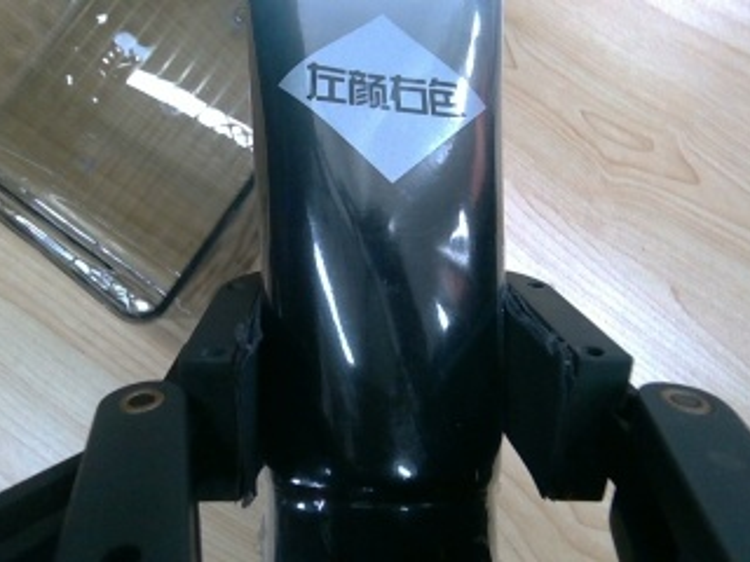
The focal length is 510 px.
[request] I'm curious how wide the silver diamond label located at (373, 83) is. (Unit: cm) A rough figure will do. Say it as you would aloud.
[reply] two centimetres
